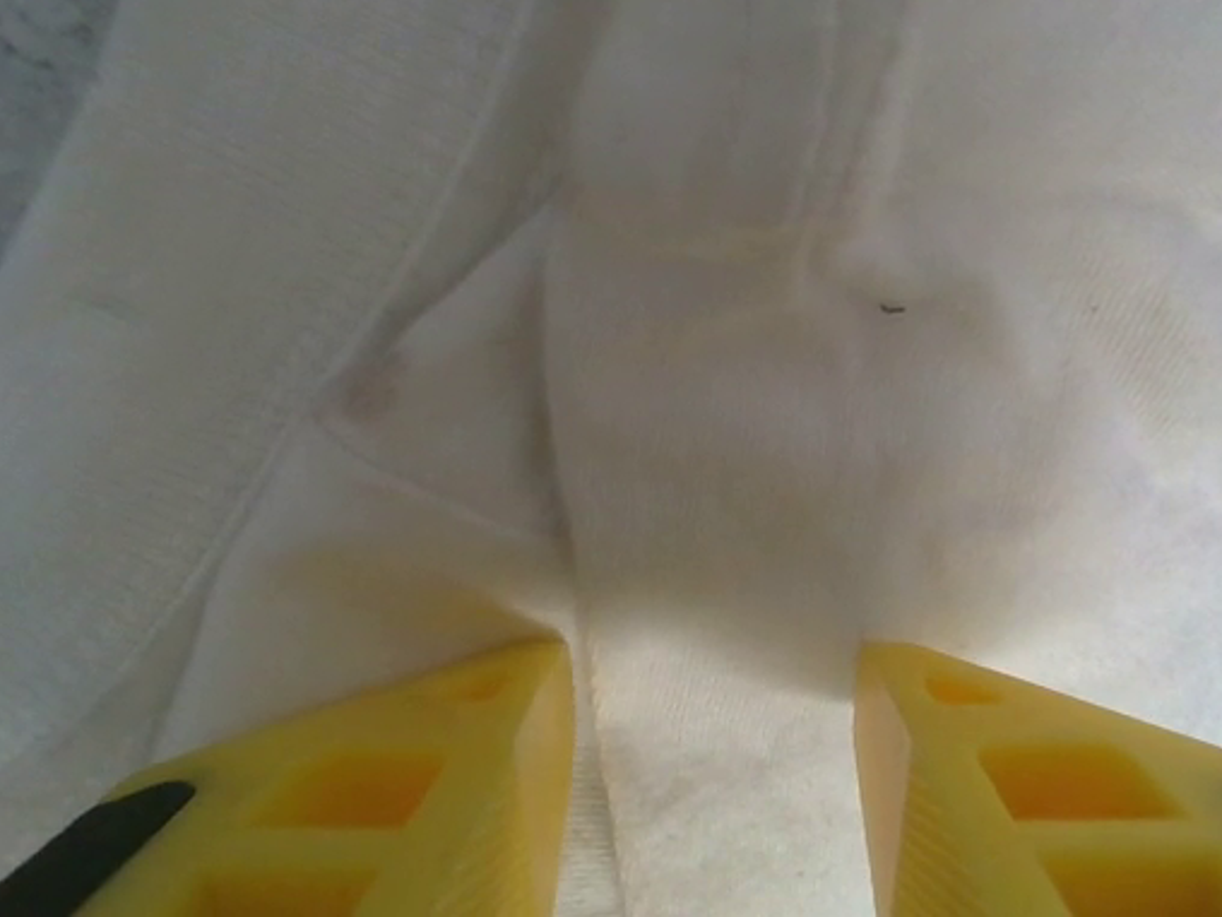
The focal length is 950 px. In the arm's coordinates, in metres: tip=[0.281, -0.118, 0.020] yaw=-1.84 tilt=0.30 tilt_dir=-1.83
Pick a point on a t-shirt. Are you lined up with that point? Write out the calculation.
T-shirt: pixel (1001, 123)
Spot straight below the gripper: (692, 645)
Gap right in the image ≈ 0.029 m
Gap up in the image ≈ 0.053 m
Image right, in the arm's axes = (cos(yaw), sin(yaw)) = (cos(-1.84), sin(-1.84)) = (-0.266, -0.964)
Image up, in the arm's axes = (-sin(yaw), cos(yaw)) = (0.964, -0.266)
Move = gap right × image right + gap up × image up = 0.029 × (-0.266, -0.964) + 0.053 × (0.964, -0.266) = (0.043, -0.042) m
Goal = tip + move = (0.281, -0.118) + (0.043, -0.042) = (0.324, -0.160) m
Length of the move = √(0.043² + (-0.042)²) = 0.060 m
Lined up (within 0.02 m)? 0.060 ≥ 0.02, so no
